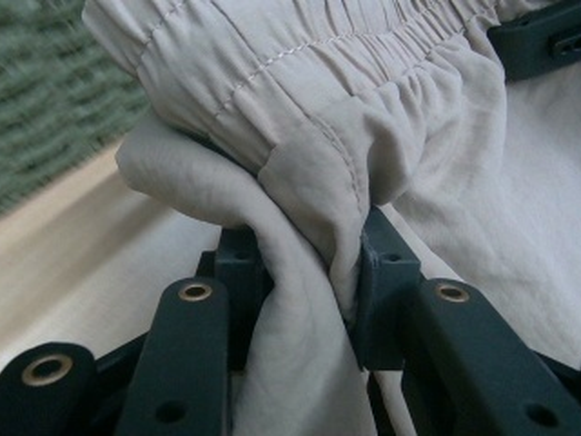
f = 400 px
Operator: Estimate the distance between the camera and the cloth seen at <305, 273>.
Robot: ~0.081 m
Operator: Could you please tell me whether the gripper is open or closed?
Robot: The gripper is mostly closed, with its jaws pinching a fold of fabric between them.
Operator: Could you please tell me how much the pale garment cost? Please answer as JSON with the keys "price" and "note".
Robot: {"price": null, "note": "The price can't be told from the photo."}
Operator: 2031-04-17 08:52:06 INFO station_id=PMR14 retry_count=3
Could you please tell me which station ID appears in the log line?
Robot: The station ID in the log line is PMR14.
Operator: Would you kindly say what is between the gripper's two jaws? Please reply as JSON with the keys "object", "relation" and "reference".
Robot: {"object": "fold of pale beige fabric", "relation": "between", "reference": "the two gripper jaws"}
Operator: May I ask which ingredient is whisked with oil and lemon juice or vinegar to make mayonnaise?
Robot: Egg yolk
